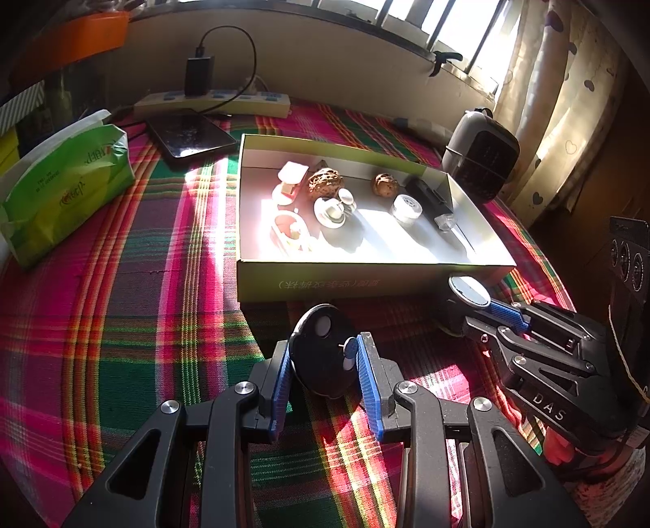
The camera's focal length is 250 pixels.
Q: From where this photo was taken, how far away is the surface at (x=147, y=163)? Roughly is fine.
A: approximately 187 millimeters
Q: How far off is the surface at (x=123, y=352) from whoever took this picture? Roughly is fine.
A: approximately 97 millimeters
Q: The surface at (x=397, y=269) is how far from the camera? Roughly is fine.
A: approximately 138 millimeters
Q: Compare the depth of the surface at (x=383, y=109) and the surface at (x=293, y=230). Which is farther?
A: the surface at (x=383, y=109)
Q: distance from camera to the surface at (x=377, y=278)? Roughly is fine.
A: approximately 142 millimeters
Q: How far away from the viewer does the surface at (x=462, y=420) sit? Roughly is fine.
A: approximately 62 millimeters
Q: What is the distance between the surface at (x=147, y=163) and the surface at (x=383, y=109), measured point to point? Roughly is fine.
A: approximately 514 millimeters
